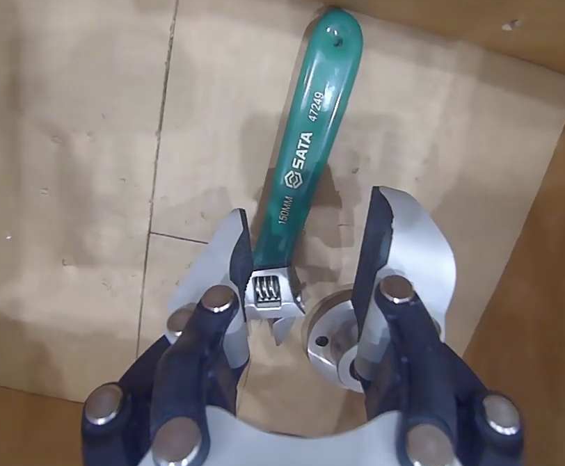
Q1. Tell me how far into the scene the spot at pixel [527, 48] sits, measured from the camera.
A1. About 108 mm.

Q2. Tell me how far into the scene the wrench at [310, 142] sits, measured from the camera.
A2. About 132 mm.

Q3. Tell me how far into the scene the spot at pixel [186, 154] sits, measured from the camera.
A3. About 140 mm.

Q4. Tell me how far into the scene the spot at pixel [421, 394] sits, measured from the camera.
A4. About 64 mm.

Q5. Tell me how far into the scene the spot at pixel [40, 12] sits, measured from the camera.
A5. About 122 mm.

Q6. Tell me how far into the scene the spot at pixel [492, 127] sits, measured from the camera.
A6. About 133 mm.

